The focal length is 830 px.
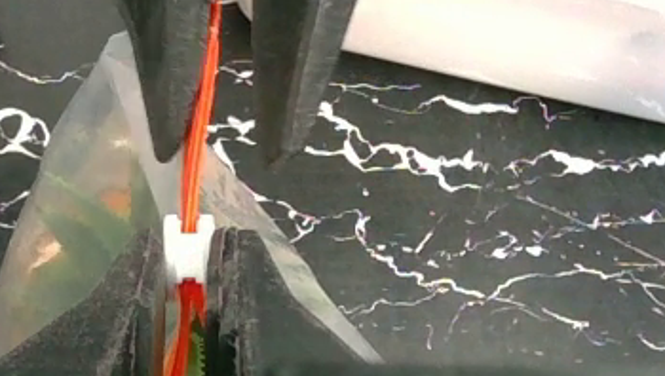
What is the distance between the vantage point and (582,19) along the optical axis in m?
0.42

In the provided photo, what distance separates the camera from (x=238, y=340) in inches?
3.67

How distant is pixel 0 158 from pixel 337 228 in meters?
0.18

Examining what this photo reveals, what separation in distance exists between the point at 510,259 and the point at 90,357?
1.326ft

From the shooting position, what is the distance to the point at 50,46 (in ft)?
1.44

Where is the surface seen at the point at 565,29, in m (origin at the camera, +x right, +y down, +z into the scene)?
(0.117, -0.082, 0.433)

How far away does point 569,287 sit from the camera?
475 mm

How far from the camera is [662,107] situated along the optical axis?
1.670 ft

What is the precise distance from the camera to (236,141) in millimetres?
448

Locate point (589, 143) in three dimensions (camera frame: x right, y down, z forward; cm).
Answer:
(15.4, -2.8, 52.1)

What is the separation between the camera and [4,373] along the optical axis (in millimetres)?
81

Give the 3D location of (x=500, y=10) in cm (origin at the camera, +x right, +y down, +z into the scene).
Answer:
(8.3, -9.0, 42.1)

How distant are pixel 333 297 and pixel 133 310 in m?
0.33

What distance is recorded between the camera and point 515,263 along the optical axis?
470 millimetres

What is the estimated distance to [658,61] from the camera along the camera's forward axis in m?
0.46
